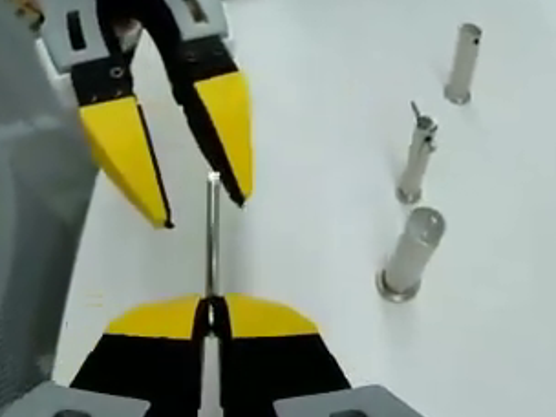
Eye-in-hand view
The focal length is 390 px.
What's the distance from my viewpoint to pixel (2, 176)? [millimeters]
240 mm

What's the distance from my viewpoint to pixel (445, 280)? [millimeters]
214 mm

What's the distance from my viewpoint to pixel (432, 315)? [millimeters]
203 mm

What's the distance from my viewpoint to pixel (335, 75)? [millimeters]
328 mm

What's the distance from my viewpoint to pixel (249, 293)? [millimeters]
219 mm

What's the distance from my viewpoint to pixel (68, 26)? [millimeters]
127 mm

